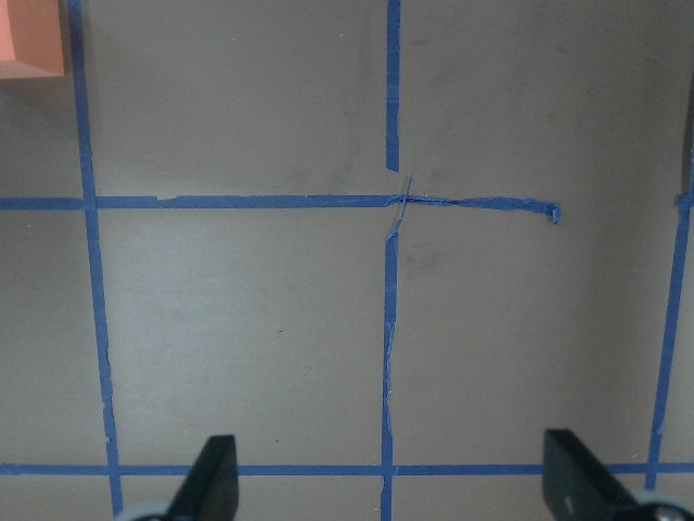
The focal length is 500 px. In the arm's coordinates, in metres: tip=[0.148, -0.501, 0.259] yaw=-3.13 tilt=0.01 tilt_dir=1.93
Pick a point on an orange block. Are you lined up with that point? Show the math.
Orange block: at (29, 22)
Where the gripper would land: (364, 295)
Offset right in the image ≈ -0.228 m
Offset up in the image ≈ 0.205 m
Image right, in the arm's axes = (cos(yaw), sin(yaw)) = (cos(-3.13), sin(-3.13)) = (-1.000, -0.012)
Image up, in the arm's axes = (-sin(yaw), cos(yaw)) = (0.012, -1.000)
Move = offset right * image right + offset up * image up = -0.228 * (-1.000, -0.012) + 0.205 * (0.012, -1.000) = (0.230, -0.202) m
Target = tip + move = (0.148, -0.501) + (0.230, -0.202) = (0.378, -0.703) m
Distance to move = sqrt(0.230^2 + (-0.202)^2) = 0.306 m
Lined up (within 0.02 m)? 0.306 >= 0.02, so no
